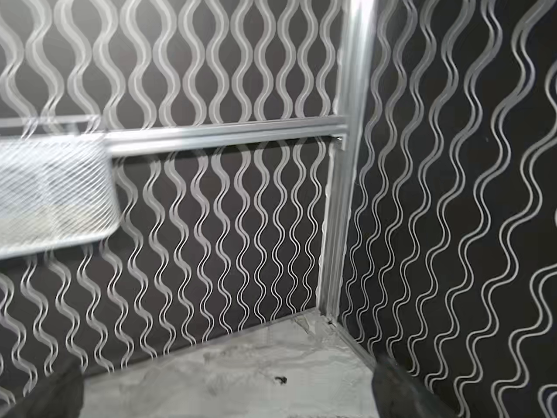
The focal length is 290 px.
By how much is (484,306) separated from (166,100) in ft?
1.639

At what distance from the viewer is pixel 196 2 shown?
405mm

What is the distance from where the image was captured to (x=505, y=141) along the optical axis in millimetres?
366

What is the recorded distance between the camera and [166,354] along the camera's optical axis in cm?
54.0

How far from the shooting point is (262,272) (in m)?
0.630

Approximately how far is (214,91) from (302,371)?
474 mm

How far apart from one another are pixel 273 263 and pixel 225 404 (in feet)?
0.863

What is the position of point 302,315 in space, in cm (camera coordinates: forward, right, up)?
(67.0, 4.6, -22.1)

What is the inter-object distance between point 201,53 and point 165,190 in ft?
0.693

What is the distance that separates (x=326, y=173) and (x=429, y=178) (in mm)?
209

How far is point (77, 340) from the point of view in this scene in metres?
0.486

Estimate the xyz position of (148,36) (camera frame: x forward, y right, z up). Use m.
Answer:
(0.386, -0.184, 0.225)

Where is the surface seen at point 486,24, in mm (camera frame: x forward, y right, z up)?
(367, 226, 191)

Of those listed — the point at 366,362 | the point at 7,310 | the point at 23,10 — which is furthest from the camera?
the point at 366,362

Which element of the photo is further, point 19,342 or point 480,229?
point 19,342

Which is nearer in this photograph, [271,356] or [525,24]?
[525,24]

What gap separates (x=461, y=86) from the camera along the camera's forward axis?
0.399 m

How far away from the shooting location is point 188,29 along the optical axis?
0.410 meters

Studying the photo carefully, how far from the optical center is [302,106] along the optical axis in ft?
1.759

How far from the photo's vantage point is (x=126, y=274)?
19.42 inches

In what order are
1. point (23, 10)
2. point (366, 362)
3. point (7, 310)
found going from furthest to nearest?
point (366, 362) → point (7, 310) → point (23, 10)

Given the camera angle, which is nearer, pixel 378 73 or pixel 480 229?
pixel 480 229

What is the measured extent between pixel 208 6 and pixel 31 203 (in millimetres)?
343
